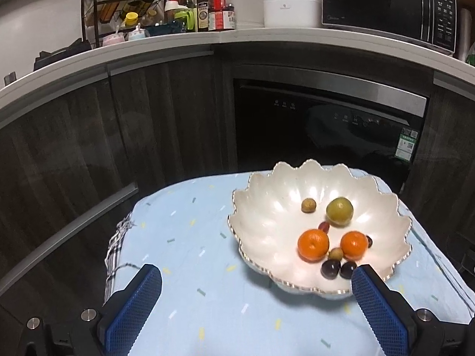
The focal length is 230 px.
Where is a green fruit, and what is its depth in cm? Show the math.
Pixel: (339, 210)
Opposite edges: (327, 218), (352, 205)
Size in pixels = sqrt((352 - 327)^2 + (218 - 205)^2) = 28 px
Physical size: about 4.7 cm
Depth = focal length * physical size / size in pixels = 230 * 4.7 / 28 = 38.6 cm
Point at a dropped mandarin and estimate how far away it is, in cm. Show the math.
Pixel: (312, 244)
Opposite edges: (297, 245), (329, 245)
Size in pixels = 329 - 297 = 32 px
Physical size: about 4.7 cm
Depth = focal length * physical size / size in pixels = 230 * 4.7 / 32 = 33.8 cm
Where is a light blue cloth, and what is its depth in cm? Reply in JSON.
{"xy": [231, 353], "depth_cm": 22.9}
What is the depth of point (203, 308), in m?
0.278
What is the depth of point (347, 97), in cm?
52.1
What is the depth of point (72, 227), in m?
0.469
